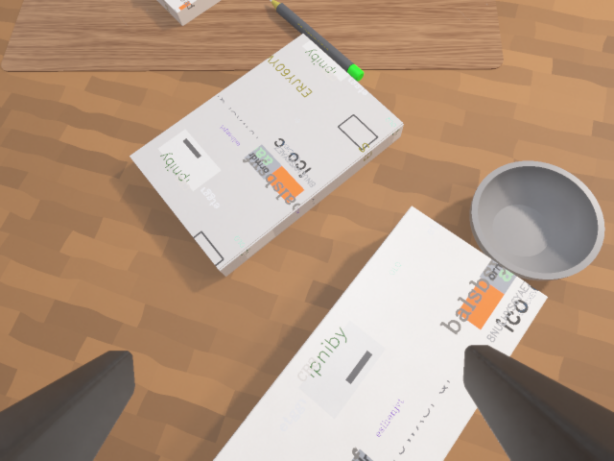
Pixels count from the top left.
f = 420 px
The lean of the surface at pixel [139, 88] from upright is 90 degrees.
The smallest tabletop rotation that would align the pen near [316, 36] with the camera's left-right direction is 49 degrees.
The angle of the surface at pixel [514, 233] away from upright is 90 degrees.
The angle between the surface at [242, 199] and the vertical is 90 degrees.
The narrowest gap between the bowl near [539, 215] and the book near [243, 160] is 0.07 m.
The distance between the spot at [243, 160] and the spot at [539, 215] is 0.22 m.
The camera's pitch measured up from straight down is 20 degrees.
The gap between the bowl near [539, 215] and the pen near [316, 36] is 0.13 m.
